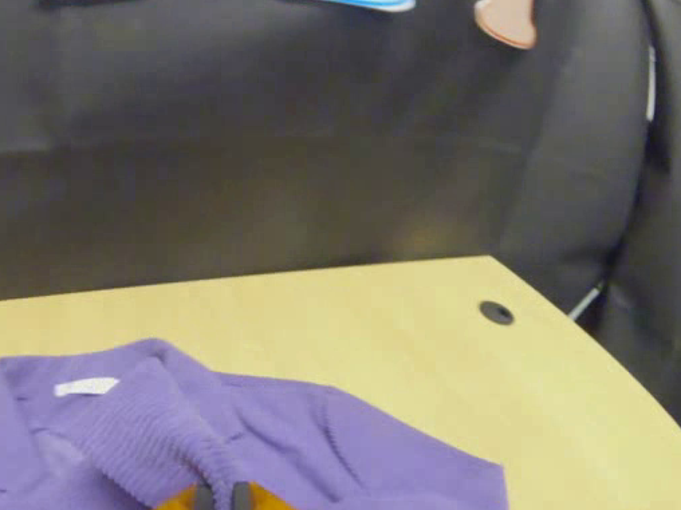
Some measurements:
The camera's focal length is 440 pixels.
### What's the range from the camera to point (283,24)? Use a full sentence.
From the look of it, point (283,24) is 429 mm from the camera.

### Now determine: point (28,27) or point (381,221), which is farther from the camera? Use a full sentence.
Of the two, point (28,27) and point (381,221), the farther is point (381,221).

### Point (255,414) nearer to the lens than point (188,123)?
Yes.

### Let me know the depth of point (394,474). Use a full sentence.
Relative to the camera, point (394,474) sits at a depth of 280 mm.

### Range to point (78,42)? Use a full sentence.
From the viewpoint of this photo, point (78,42) is 339 mm away.

